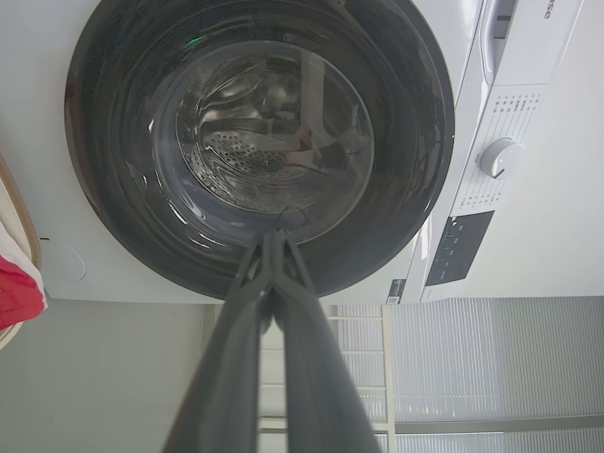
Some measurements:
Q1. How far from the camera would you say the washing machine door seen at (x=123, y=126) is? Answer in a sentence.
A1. The camera is 372 millimeters from the washing machine door seen at (x=123, y=126).

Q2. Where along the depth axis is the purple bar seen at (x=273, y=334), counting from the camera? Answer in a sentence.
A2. No purple bar in view, so I can't say.

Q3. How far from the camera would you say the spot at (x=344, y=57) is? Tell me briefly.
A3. Roughly 362 millimeters from the viewpoint.

